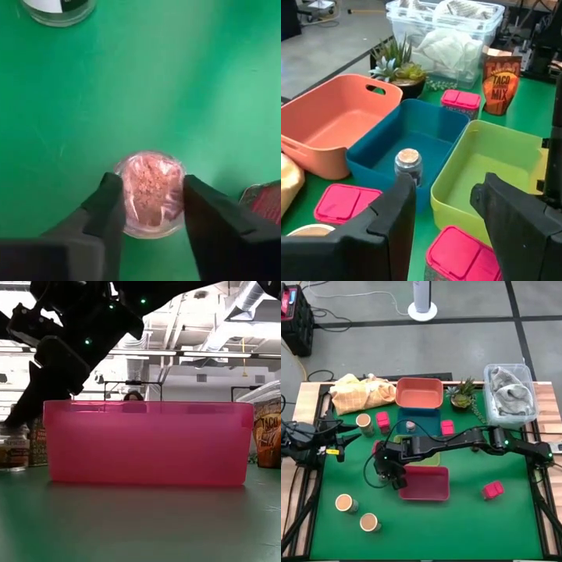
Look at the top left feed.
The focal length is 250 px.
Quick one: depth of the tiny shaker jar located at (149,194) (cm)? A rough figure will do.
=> 11
